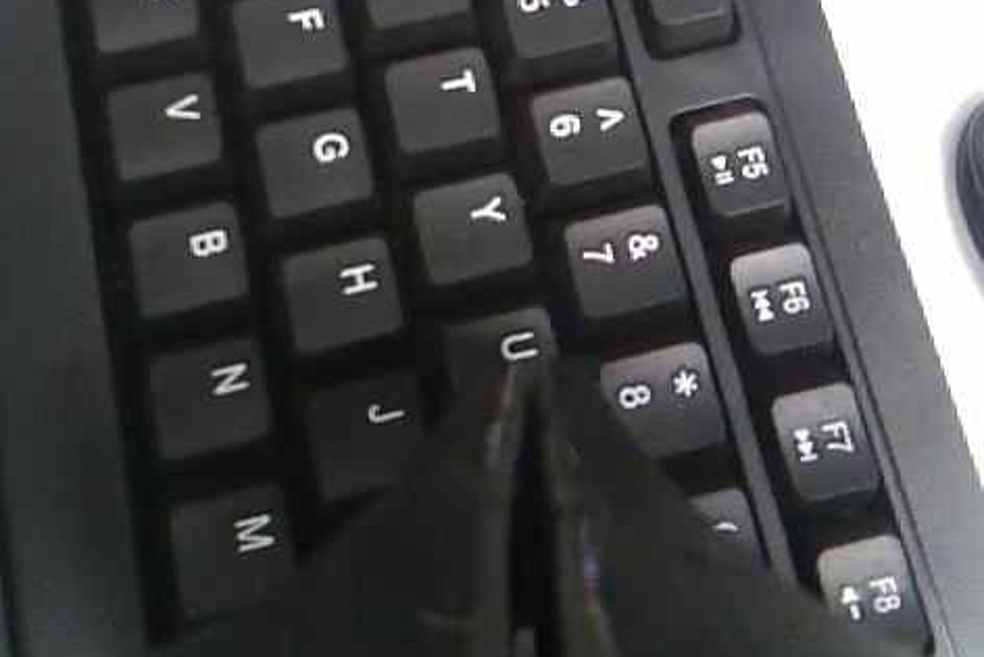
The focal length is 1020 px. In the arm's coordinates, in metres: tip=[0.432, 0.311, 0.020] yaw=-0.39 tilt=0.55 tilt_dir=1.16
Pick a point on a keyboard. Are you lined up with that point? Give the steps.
Keyboard: pixel (267, 115)
Where the gripper would land: (524, 478)
Error right in the picture ~ -0.037 m
Error up in the picture ~ 0.048 m
Picture right, in the arm's axes = (cos(yaw), sin(yaw)) = (cos(-0.39), sin(-0.39)) = (0.925, -0.380)
Picture up, in the arm's axes = (-sin(yaw), cos(yaw)) = (0.380, 0.925)
Move = error right * picture right + error up * picture up = -0.037 * (0.925, -0.380) + 0.048 * (0.380, 0.925) = (-0.016, 0.058) m
New position = tip + move = (0.432, 0.311) + (-0.016, 0.058) = (0.416, 0.369) m
Distance to move = sqrt((-0.016)**2 + 0.058**2) = 0.060 m
Lined up (within 0.02 m)? 0.060 >= 0.02, so no
